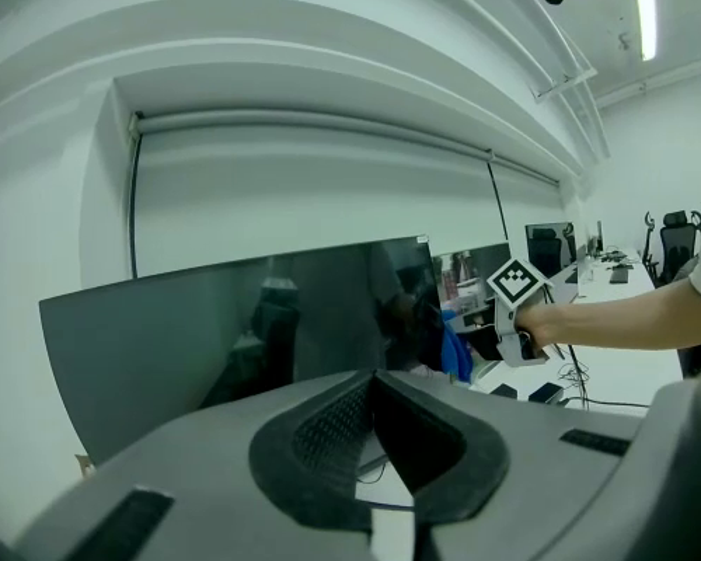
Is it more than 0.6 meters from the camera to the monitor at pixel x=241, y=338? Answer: No
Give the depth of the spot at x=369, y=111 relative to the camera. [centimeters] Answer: 68.4 centimeters
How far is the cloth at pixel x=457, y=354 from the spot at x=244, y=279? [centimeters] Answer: 35.8 centimeters
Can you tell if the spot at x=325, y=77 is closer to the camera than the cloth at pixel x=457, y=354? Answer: No
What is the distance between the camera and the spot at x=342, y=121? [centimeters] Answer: 67.7 centimeters
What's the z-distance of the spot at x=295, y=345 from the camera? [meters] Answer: 0.273 meters
